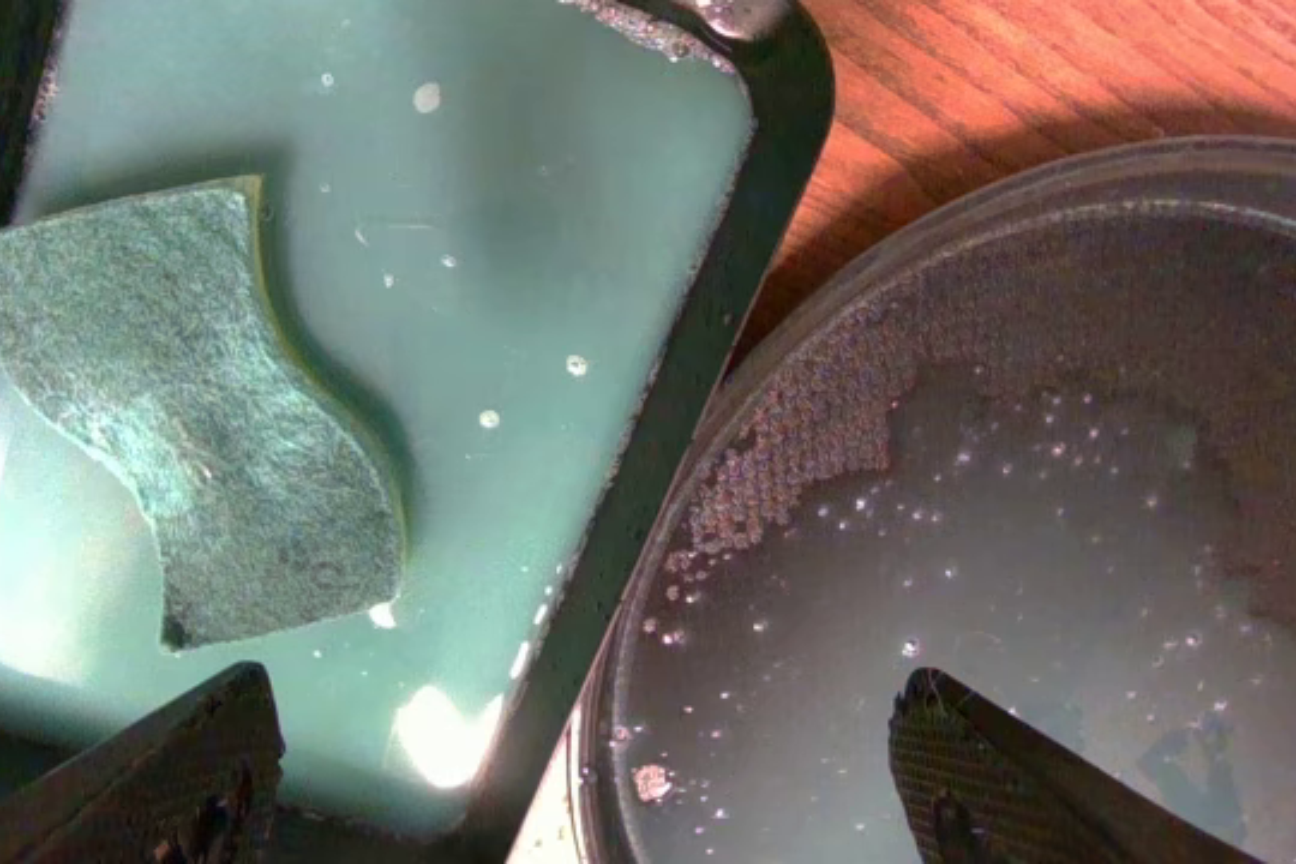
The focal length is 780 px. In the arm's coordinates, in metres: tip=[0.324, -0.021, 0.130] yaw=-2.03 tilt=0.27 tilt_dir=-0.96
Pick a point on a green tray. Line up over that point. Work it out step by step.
Green tray: at (510, 286)
Where the gripper would land: (521, 446)
Gap right in the picture ≈ -0.002 m
Gap up in the picture ≈ 0.046 m
Picture right, in the arm's axes = (cos(yaw), sin(yaw)) = (cos(-2.03), sin(-2.03)) = (-0.443, -0.896)
Picture up, in the arm's axes = (-sin(yaw), cos(yaw)) = (0.896, -0.443)
Move = gap right · picture right + gap up · picture up = -0.002 · (-0.443, -0.896) + 0.046 · (0.896, -0.443) = (0.042, -0.019) m
Target = tip + move = (0.324, -0.021) + (0.042, -0.019) = (0.366, -0.040) m
Length of the move = √(0.042² + (-0.019)²) = 0.046 m
Lined up before the move (within 0.02 m)? 0.046 ≥ 0.02, so no
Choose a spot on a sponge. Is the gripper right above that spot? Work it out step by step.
Sponge: at (186, 433)
Where the gripper would land: (521, 446)
Gap right in the picture ≈ -0.084 m
Gap up in the picture ≈ 0.011 m
Picture right, in the arm's axes = (cos(yaw), sin(yaw)) = (cos(-2.03), sin(-2.03)) = (-0.443, -0.896)
Picture up, in the arm's axes = (-sin(yaw), cos(yaw)) = (0.896, -0.443)
Move = gap right · picture right + gap up · picture up = -0.084 · (-0.443, -0.896) + 0.011 · (0.896, -0.443) = (0.047, 0.070) m
Target = tip + move = (0.324, -0.021) + (0.047, 0.070) = (0.371, 0.049) m
Length of the move = √(0.047² + 0.070²) = 0.084 m
Lined up (within 0.02 m)? 0.084 ≥ 0.02, so no
